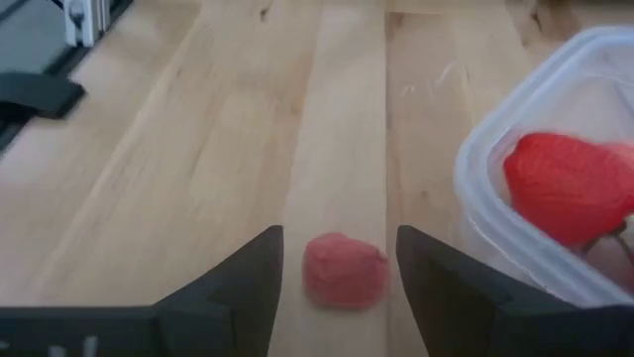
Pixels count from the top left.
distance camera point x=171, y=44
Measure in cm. approx. 22.3 centimetres
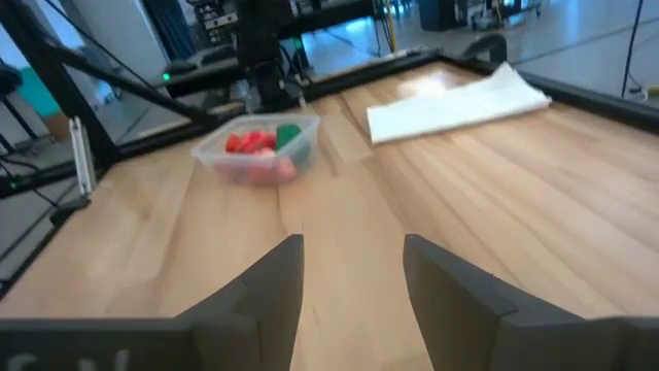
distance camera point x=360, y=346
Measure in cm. approx. 22.5 centimetres
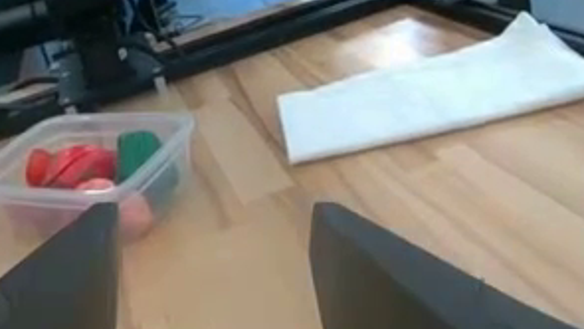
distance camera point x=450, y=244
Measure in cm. approx. 38.8 centimetres
